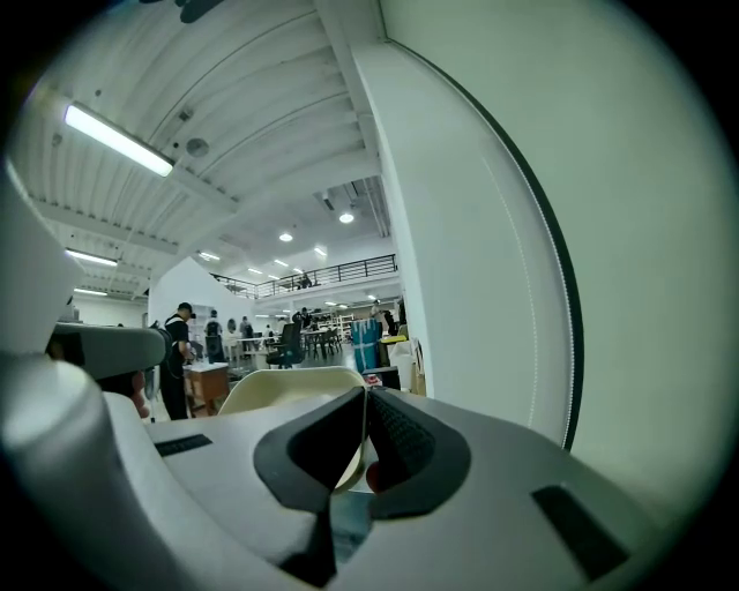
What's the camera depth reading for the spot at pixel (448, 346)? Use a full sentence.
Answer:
Measured from the camera, the spot at pixel (448, 346) is 21.2 cm away.
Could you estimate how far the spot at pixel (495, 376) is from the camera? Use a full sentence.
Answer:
The range from the camera to the spot at pixel (495, 376) is 19.4 cm.
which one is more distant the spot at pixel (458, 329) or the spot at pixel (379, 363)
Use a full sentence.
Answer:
Checking the spot at pixel (458, 329) against the spot at pixel (379, 363), the farther from the camera turns out to be the spot at pixel (379, 363).
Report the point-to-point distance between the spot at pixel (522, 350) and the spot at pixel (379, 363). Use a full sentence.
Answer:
The spot at pixel (379, 363) lies at a distance from the spot at pixel (522, 350) of about 297.4 cm.
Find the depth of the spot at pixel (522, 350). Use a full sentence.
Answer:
The distance from the camera to the spot at pixel (522, 350) is 19.0 cm.
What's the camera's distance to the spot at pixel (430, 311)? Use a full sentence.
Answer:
The spot at pixel (430, 311) lies at roughly 22.2 cm from the camera.
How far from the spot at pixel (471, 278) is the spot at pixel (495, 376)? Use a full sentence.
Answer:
The spot at pixel (495, 376) and the spot at pixel (471, 278) are 14.0 cm apart.
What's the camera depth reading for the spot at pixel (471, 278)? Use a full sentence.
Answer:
The distance from the camera to the spot at pixel (471, 278) is 21.6 cm.
